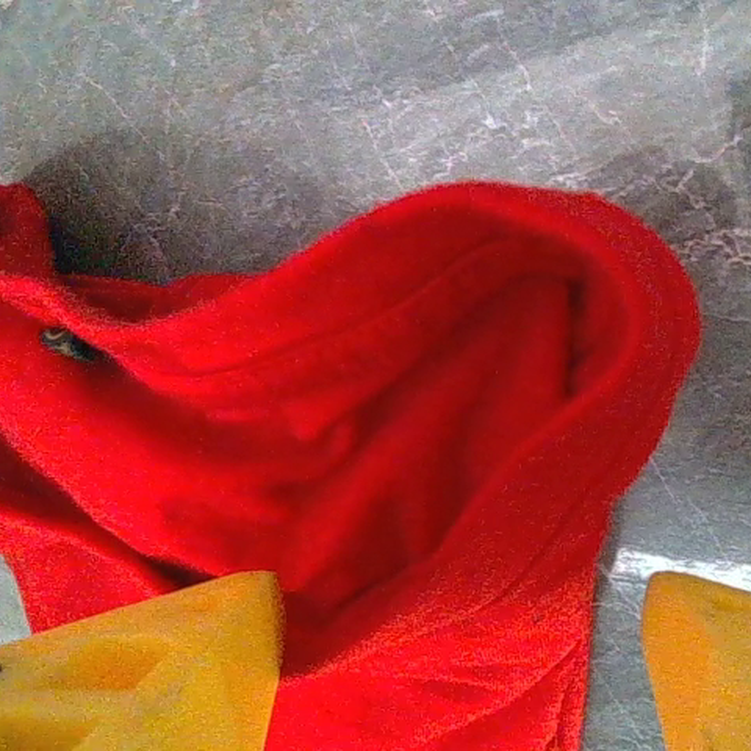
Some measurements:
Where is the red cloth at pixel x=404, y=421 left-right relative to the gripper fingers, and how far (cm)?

Left 1.1 centimetres.

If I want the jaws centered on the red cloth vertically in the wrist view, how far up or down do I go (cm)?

Up 1.6 centimetres.

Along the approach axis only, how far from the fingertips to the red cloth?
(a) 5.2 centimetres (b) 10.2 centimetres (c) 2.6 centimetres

(c)

